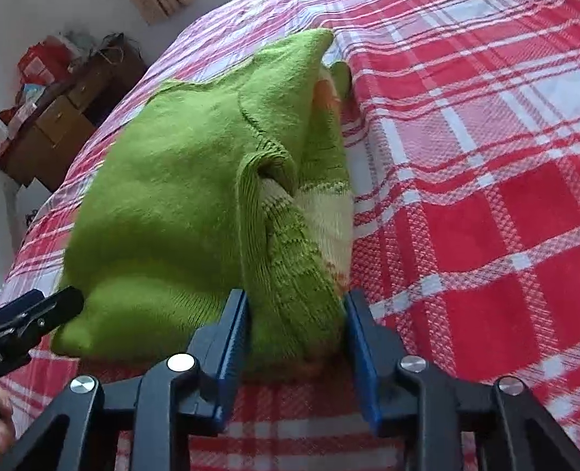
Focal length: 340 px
Q: Between the spot at pixel 443,110 and the spot at pixel 156,28, how much farther out is the latter? Round it. Reply in plain English.
A: My estimate is 170 cm.
Q: Camera distance of the spot at pixel 193,208? Round it. Reply in plain English.
A: The spot at pixel 193,208 sits about 15 cm away.
Q: How far is the spot at pixel 158,177 from me, looking through this camera? Round it. Reply in plain English.
A: Around 17 cm.
Q: What distance is there between the spot at pixel 495,190 and the spot at pixel 452,352? Round it. Reply in plain English.
A: It comes to 7 cm.
Q: Is the spot at pixel 495,190 out past 5.5 cm from the camera? Answer yes or no.
A: yes
